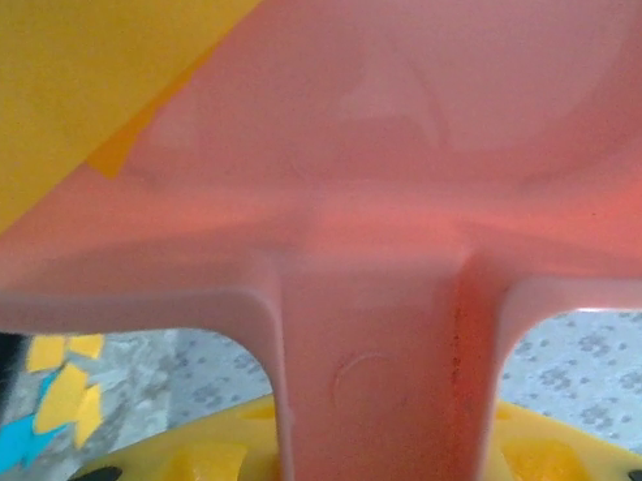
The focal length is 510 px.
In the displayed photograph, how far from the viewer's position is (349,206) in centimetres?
8.1

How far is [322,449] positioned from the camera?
0.211 ft

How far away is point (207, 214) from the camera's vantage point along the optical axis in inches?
3.16

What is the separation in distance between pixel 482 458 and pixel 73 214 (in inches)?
2.55

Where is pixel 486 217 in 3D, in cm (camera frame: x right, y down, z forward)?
(2.6, -0.4, 7.8)

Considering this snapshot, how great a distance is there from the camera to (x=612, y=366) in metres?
0.793

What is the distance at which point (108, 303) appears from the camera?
0.054 m

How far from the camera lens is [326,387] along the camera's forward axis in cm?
6.2

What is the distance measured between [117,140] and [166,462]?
49mm

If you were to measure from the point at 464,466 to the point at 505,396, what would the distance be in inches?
32.25

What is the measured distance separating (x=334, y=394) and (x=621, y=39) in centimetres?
7.3

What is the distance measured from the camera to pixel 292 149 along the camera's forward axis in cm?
8.4

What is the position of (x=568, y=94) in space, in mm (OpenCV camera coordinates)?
(42, -25, 82)

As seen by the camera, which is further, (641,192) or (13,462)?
(13,462)

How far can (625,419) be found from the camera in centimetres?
77.2

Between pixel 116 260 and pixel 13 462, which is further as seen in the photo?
pixel 13 462

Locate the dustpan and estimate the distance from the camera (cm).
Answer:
(461, 108), 8.3 cm
